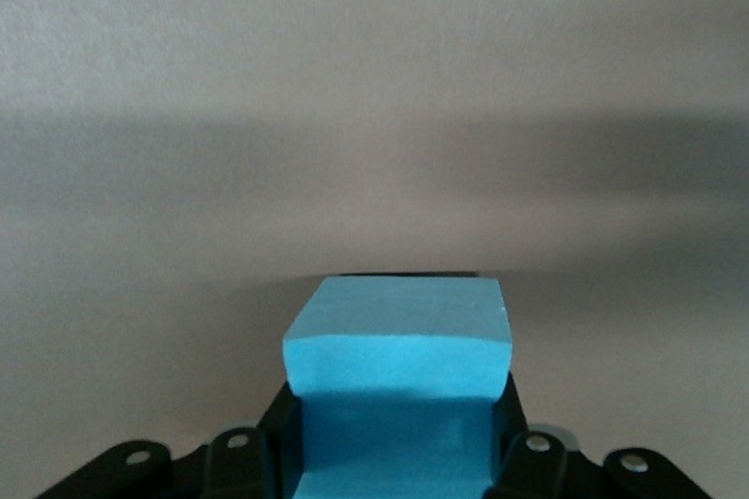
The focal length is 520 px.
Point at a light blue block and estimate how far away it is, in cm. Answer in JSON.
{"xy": [398, 361], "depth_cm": 12.9}
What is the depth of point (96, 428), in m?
0.196
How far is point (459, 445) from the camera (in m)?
0.133
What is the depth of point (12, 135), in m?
0.168
